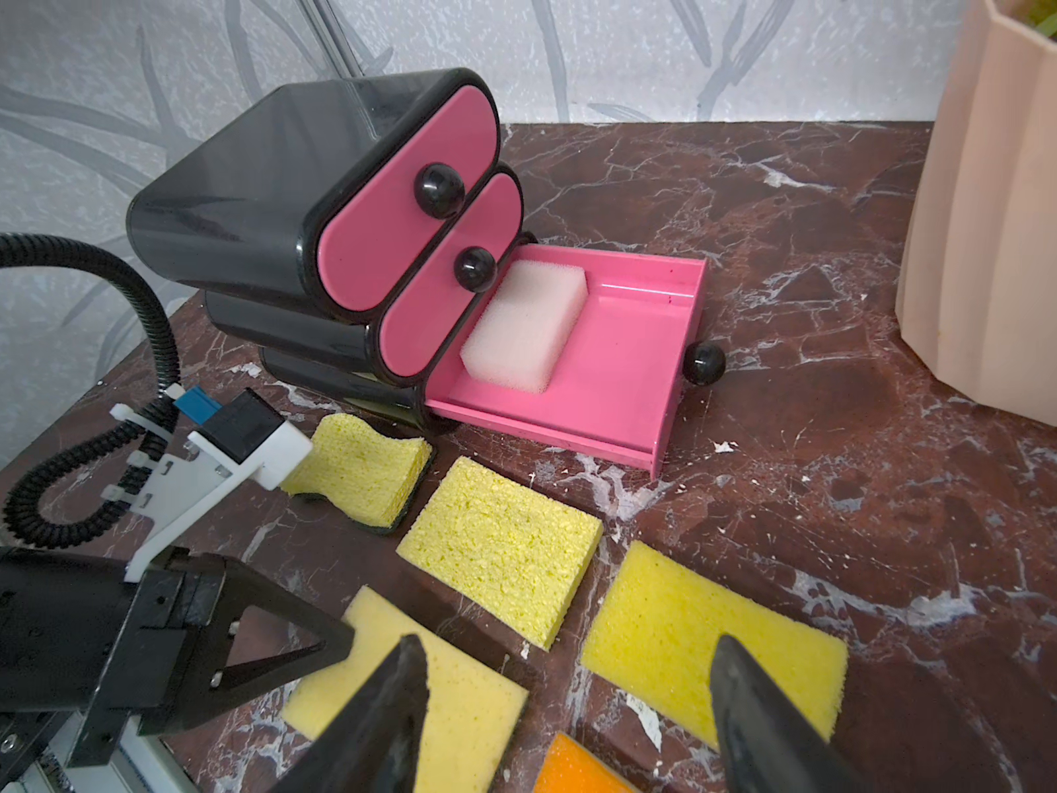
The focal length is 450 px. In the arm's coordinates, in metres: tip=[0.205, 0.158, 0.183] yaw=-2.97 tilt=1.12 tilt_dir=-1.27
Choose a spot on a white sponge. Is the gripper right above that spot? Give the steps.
White sponge: pixel (528, 326)
Going straight down, the gripper lands at: (649, 716)
Gap right in the image ≈ -0.069 m
Gap up in the image ≈ 0.244 m
Image right, in the arm's axes = (cos(yaw), sin(yaw)) = (cos(-2.97), sin(-2.97)) = (-0.985, -0.171)
Image up, in the arm's axes = (-sin(yaw), cos(yaw)) = (0.171, -0.985)
Move = gap right * image right + gap up * image up = -0.069 * (-0.985, -0.171) + 0.244 * (0.171, -0.985) = (0.110, -0.229) m
Target = tip + move = (0.205, 0.158) + (0.110, -0.229) = (0.315, -0.071) m
Distance to move = sqrt(0.110^2 + (-0.229)^2) = 0.254 m
Lined up (within 0.02 m)? 0.254 >= 0.02, so no
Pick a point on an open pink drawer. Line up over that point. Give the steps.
Open pink drawer: pixel (619, 370)
Going straight down, the gripper lands at: (649, 716)
Gap right in the image ≈ -0.002 m
Gap up in the image ≈ 0.213 m
Image right, in the arm's axes = (cos(yaw), sin(yaw)) = (cos(-2.97), sin(-2.97)) = (-0.985, -0.171)
Image up, in the arm's axes = (-sin(yaw), cos(yaw)) = (0.171, -0.985)
Move = gap right * image right + gap up * image up = -0.002 * (-0.985, -0.171) + 0.213 * (0.171, -0.985) = (0.038, -0.209) m
Target = tip + move = (0.205, 0.158) + (0.038, -0.209) = (0.243, -0.051) m
Distance to move = sqrt(0.038^2 + (-0.209)^2) = 0.212 m
Already lined up (within 0.02 m)? 0.212 >= 0.02, so no
